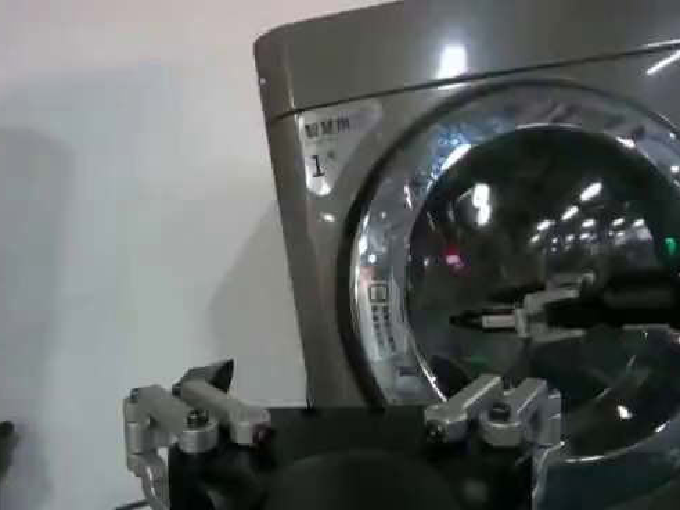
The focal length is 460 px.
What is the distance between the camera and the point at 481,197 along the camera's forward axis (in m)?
0.680

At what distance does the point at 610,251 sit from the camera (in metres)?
0.678

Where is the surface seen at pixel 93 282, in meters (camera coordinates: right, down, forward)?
(-0.781, 0.085, 1.401)

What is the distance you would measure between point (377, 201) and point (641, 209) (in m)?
0.378

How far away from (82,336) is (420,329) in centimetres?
118.7

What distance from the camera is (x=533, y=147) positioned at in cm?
67.3

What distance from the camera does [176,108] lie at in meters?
1.489

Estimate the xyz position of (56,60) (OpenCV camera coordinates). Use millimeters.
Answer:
(-966, -661, 1502)

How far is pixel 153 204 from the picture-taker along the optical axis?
4.729 feet

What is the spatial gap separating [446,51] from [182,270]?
102.9 cm

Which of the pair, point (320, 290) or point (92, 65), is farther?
point (92, 65)

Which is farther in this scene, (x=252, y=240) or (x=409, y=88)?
(x=252, y=240)

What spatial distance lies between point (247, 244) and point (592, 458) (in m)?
1.074

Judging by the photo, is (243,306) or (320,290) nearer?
(320,290)

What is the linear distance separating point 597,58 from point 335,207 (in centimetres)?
48.4

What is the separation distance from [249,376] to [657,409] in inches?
40.74

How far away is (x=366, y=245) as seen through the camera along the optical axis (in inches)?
25.06

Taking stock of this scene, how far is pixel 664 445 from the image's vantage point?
1.998 feet

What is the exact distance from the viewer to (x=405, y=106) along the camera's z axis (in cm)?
68.8

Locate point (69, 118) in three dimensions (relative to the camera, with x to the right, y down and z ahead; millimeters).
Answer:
(-901, -455, 1475)

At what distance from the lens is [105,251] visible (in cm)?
141.6
